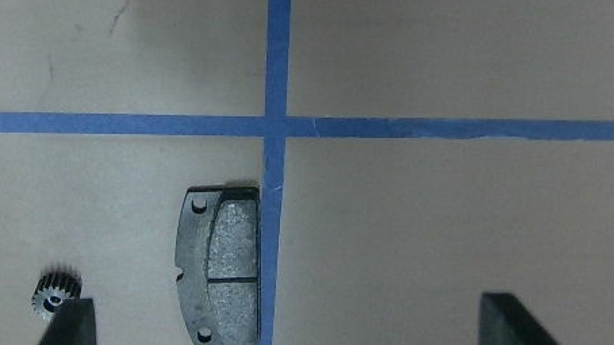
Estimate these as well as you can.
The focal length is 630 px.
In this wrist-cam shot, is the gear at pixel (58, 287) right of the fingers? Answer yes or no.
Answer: No.
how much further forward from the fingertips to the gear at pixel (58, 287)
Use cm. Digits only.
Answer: 13.7
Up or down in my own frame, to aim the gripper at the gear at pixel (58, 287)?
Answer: down
